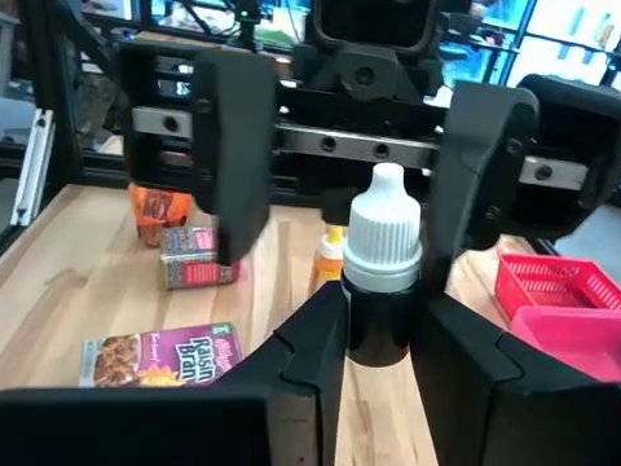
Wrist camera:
Q1. How long is the white cap at [382, 246] in reality?
A) 1 centimetre B) 3 centimetres
A1. B

Q2. Compare the depth of the white cap at [382, 246] and the red box at [541, 280]. Which is farther?
A) the white cap B) the red box
A2. B

